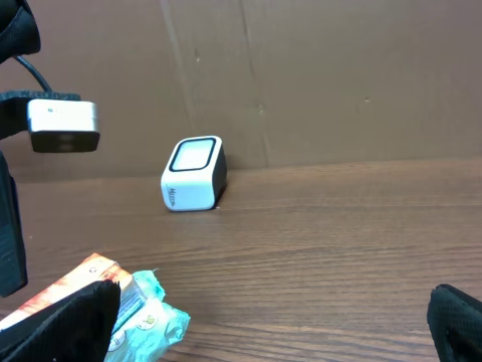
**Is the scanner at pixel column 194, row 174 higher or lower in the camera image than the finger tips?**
Higher

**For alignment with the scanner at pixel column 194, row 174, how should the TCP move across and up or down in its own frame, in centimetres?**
Left by 13.0 centimetres, then down by 13.6 centimetres

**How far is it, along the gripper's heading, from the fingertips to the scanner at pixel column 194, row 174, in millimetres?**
Approx. 402 millimetres

